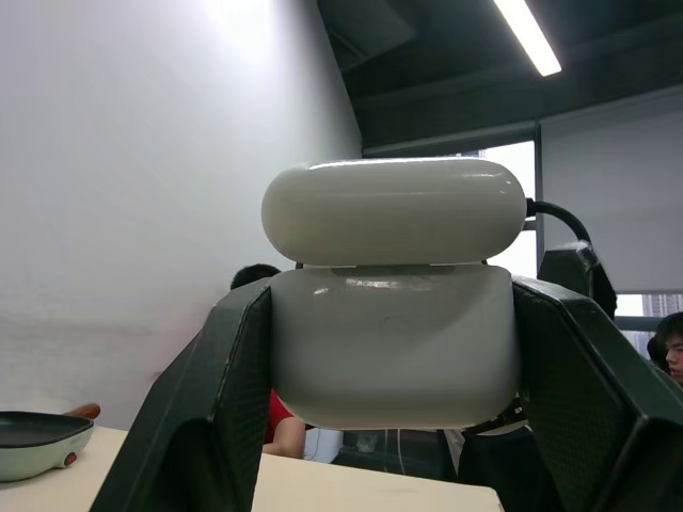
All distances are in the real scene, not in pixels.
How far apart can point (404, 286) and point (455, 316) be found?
1.2 centimetres

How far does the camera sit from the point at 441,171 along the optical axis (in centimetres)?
8.3

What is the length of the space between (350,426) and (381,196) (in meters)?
0.047

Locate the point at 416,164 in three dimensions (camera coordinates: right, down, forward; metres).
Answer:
(0.015, -0.019, 0.084)

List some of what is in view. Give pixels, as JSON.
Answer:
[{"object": "bright window", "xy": [517, 252]}]

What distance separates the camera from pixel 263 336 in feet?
0.286

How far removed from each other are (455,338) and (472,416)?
0.051 feet

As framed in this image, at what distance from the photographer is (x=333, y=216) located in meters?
0.083

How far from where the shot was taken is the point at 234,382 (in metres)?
0.067

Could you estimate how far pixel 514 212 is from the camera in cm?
8.3

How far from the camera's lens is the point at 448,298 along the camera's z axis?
0.086 metres

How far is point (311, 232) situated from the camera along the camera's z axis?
85mm

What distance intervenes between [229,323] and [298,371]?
18mm

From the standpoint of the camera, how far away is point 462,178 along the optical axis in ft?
0.268

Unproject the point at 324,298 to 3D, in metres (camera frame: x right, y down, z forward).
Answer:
(-0.003, 0.008, 0.089)
